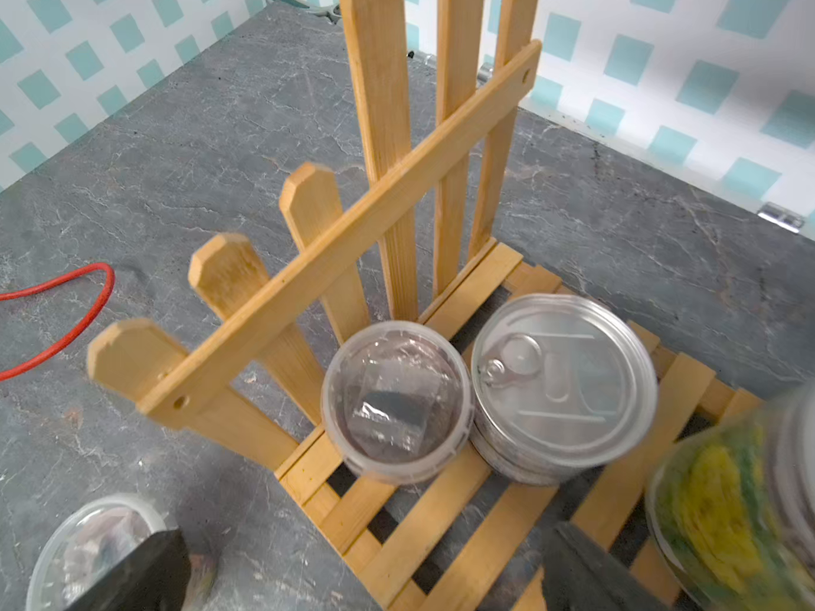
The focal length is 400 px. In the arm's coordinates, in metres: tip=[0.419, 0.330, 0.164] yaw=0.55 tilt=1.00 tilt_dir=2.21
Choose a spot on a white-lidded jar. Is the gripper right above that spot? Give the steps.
White-lidded jar: pixel (786, 513)
Spot straight below the gripper: (397, 572)
Error right in the image ≈ 0.121 m
Error up in the image ≈ 0.014 m
Image right, in the arm's axes = (cos(yaw), sin(yaw)) = (cos(0.55), sin(0.55)) = (0.853, 0.523)
Image up, in the arm's axes = (-sin(yaw), cos(yaw)) = (-0.523, 0.853)
Move = error right × image right + error up × image up = 0.121 × (0.853, 0.523) + 0.014 × (-0.523, 0.853) = (0.096, 0.075) m
Target = tip + move = (0.419, 0.330) + (0.096, 0.075) = (0.515, 0.405) m
Distance to move = √(0.096² + 0.075²) = 0.122 m
Lined up (within 0.02 m)? 0.122 ≥ 0.02, so no
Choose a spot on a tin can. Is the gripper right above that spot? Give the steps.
Tin can: pixel (563, 388)
Spot straight below the gripper: (397, 572)
Error right in the image ≈ 0.079 m
Error up in the image ≈ 0.066 m
Image right, in the arm's axes = (cos(yaw), sin(yaw)) = (cos(0.55), sin(0.55)) = (0.853, 0.523)
Image up, in the arm's axes = (-sin(yaw), cos(yaw)) = (-0.523, 0.853)
Move = error right × image right + error up × image up = 0.079 × (0.853, 0.523) + 0.066 × (-0.523, 0.853) = (0.033, 0.098) m
Target = tip + move = (0.419, 0.330) + (0.033, 0.098) = (0.452, 0.428) m
Distance to move = √(0.033² + 0.098²) = 0.103 m
Lined up (within 0.02 m)? 0.103 ≥ 0.02, so no
